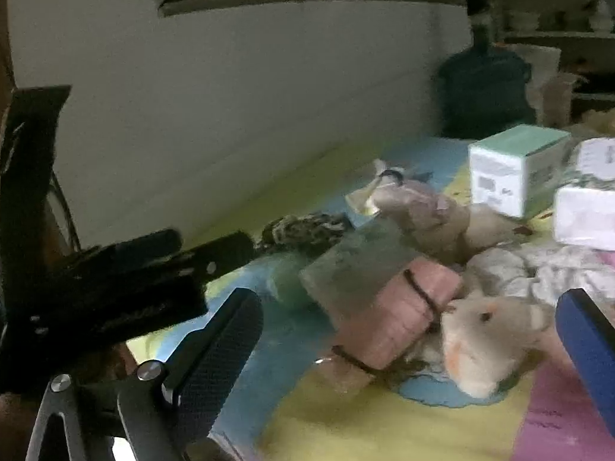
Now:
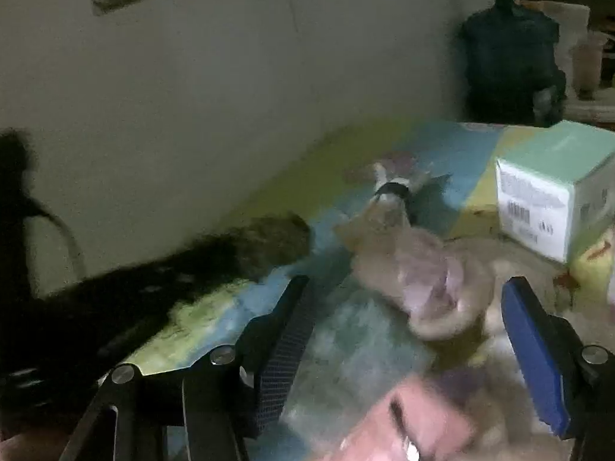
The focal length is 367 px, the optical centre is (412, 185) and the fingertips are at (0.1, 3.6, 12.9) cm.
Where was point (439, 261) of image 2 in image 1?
[432, 196]
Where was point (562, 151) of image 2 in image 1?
[518, 139]
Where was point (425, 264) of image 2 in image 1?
[423, 196]
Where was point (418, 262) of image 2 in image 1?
[417, 194]
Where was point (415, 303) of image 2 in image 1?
[417, 219]
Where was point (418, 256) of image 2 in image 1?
[417, 191]
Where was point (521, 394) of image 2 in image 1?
[494, 279]
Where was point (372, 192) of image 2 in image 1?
[375, 177]
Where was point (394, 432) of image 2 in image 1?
[406, 289]
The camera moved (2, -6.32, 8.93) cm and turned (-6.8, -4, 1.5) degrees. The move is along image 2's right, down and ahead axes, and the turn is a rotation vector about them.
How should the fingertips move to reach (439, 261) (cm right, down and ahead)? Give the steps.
Match in image 1: (432, 196)
Lens distortion: small
Without the rotation = (432, 196) rotated by (6.8, 4, -1.5) degrees = (458, 151)
Disparity in y = 151 − 261 = -110 px
Pixels from centre = 151 − 185 = -34 px
Depth = (focal length × move down − pixels from centre × move ahead) / disparity = (367 × (-6.32) − (-34) × 8.93) / (-110) = (-2319.44 − (-303.62)) / (-110) = -2015.82 / (-110) = 18.3 cm
Right of the camera = (x − centre x) × depth / focal length = (439 − 412) × 18.3 / 367 = 1.3 cm
Down from the camera = (y − centre y) × depth / focal length = (261 − 185) × 18.3 / 367 = 3.8 cm
From the fingertips = (right, down, depth) − fingertips = (1.3, 3.8, 18.3) − (0.1, 3.6, 12.9) = (1.2, 0.2, 5.4) cm
Between the fingers? no
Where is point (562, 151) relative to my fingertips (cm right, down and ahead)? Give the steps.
Match in image 1: (518, 139)
Lens distortion: small
Without the rotation = (518, 139) rotated by (6.8, 4, -1.5) degrees = (547, 89)
Disparity in y = 89 − 151 = -62 px
Pixels from centre = 89 − 185 = -96 px
Depth = (focal length × move down − pixels from centre × move ahead) / disparity = (367 × (-6.32) − (-96) × 8.93) / (-62) = (-2319.44 − (-857.28)) / (-62) = -1462.16 / (-62) = 23.6 cm
Right of the camera ≈ 10.2 cm
Down from the camera ≈ -2.3 cm
From the fingertips = (right, down, depth) − fingertips = (10.2, -2.3, 23.6) − (0.1, 3.6, 12.9) = (10.1, -5.9, 10.7) cm
Between the fingers? no
